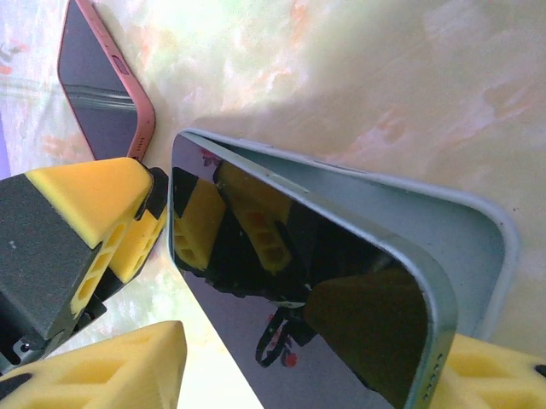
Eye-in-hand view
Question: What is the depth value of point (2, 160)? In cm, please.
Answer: 59.3

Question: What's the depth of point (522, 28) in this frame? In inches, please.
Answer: 3.2

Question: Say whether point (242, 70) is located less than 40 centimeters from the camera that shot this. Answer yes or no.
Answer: Yes.

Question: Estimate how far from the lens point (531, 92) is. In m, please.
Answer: 0.080

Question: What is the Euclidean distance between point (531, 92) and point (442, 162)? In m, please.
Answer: 0.026

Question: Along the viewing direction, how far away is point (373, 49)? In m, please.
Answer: 0.106

